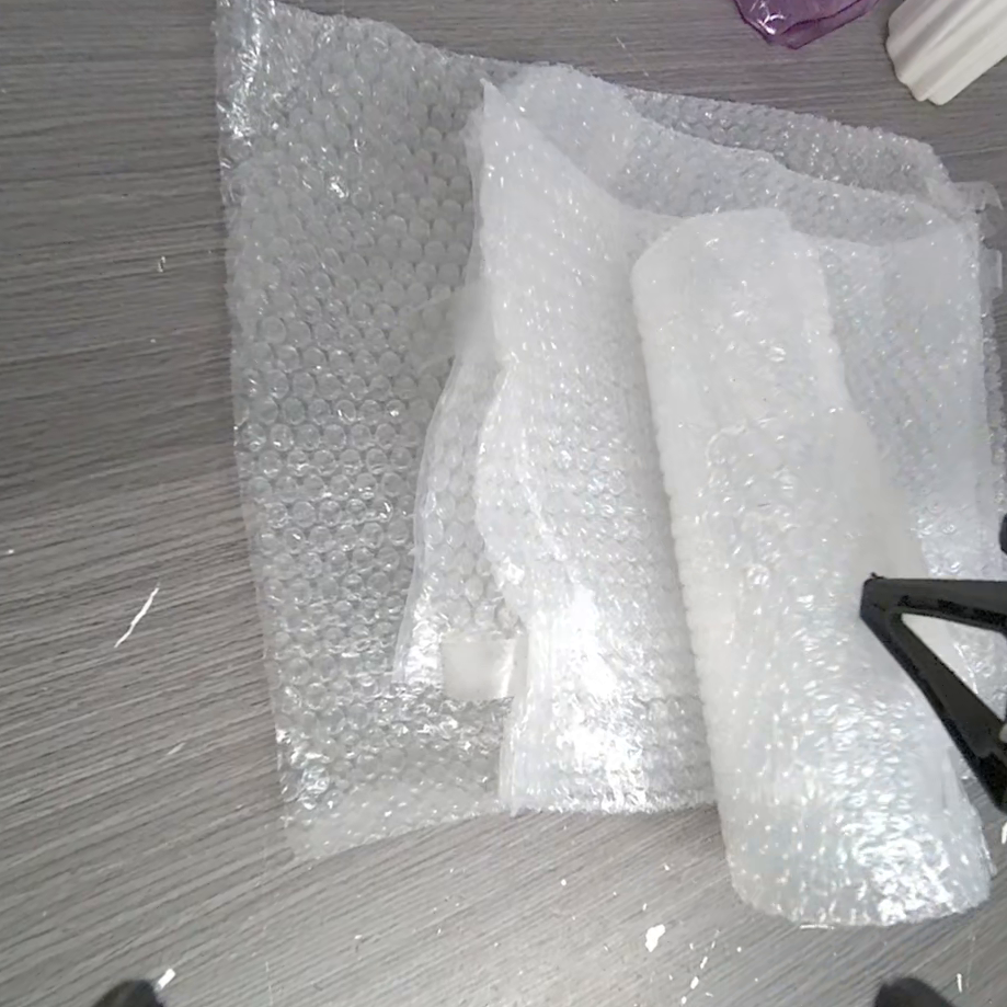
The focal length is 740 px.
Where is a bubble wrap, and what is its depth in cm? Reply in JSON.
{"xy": [847, 816], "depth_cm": 27.6}
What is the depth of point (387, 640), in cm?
28.6
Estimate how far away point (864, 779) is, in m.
0.28
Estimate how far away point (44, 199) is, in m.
0.26
